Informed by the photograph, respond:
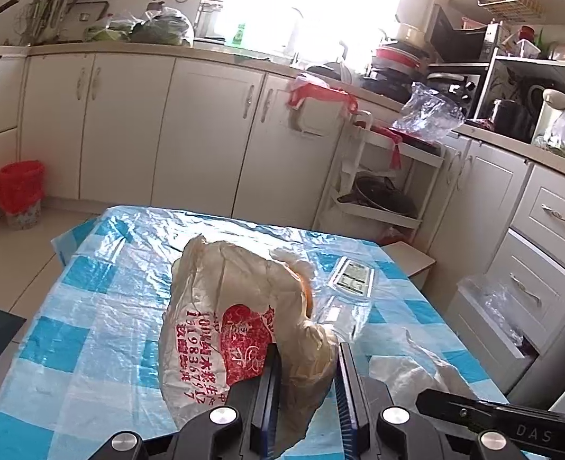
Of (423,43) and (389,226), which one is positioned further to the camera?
(423,43)

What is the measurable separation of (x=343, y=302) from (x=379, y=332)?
0.084m

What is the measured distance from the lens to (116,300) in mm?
292

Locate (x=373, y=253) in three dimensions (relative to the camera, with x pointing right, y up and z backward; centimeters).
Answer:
(16.1, -3.9, -56.2)

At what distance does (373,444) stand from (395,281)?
0.446 metres

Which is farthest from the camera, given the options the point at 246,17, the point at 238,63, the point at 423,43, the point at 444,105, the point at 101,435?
the point at 246,17

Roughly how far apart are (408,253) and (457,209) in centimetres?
24.6

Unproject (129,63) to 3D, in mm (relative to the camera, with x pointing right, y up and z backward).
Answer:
(-611, 678, -1077)

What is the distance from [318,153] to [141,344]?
118.1cm

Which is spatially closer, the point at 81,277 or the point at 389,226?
the point at 81,277

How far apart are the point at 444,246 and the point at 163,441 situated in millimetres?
1190

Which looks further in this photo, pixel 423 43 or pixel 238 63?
pixel 423 43

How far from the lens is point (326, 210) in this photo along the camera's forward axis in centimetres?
133.4

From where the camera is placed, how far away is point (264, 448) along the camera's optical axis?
2.56 inches

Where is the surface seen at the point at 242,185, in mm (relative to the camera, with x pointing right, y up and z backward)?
(-169, 186, -1351)

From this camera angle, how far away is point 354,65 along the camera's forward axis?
1641mm

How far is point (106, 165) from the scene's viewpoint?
122.9 cm

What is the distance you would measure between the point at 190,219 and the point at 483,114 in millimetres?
1301

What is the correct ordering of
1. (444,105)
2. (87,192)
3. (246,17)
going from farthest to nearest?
(246,17) > (87,192) > (444,105)

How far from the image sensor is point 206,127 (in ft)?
4.062

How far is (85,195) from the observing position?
1262mm

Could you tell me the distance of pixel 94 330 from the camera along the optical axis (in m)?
0.246

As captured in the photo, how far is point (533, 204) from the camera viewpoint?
71.1 centimetres
